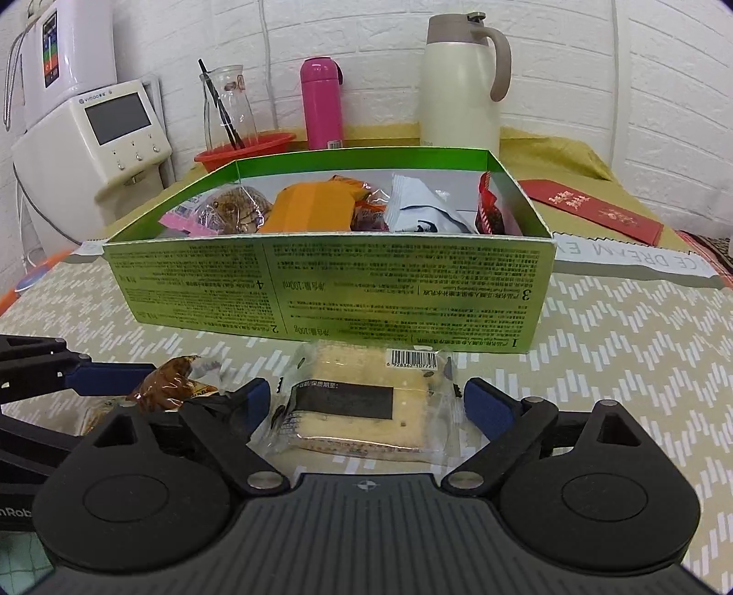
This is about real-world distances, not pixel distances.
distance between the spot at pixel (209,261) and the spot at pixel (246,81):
60.7 cm
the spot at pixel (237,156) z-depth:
48.4 cm
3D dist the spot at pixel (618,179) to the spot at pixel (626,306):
51.9 cm
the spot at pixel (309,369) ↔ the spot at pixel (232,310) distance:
6.9 cm
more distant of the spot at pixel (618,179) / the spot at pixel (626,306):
the spot at pixel (618,179)
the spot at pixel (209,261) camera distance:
17.7 cm
